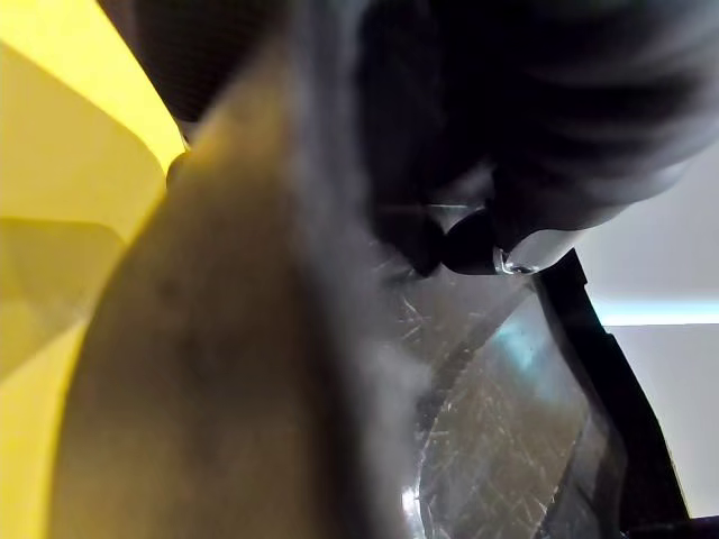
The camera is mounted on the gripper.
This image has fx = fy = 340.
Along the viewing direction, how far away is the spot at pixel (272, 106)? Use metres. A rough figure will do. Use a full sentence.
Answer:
The z-distance from the camera to the spot at pixel (272, 106) is 0.06 metres.
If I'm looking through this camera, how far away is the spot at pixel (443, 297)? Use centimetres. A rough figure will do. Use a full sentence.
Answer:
The estimated depth of the spot at pixel (443, 297) from the camera is 9 centimetres.
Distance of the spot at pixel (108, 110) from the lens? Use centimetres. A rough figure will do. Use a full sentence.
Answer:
The spot at pixel (108, 110) has a depth from the camera of 9 centimetres.
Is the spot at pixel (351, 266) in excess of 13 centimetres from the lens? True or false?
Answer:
false
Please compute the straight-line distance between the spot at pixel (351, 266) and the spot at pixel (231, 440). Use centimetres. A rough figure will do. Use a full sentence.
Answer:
The straight-line distance between the spot at pixel (351, 266) and the spot at pixel (231, 440) is 4 centimetres.
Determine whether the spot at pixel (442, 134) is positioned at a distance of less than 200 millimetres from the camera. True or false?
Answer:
true
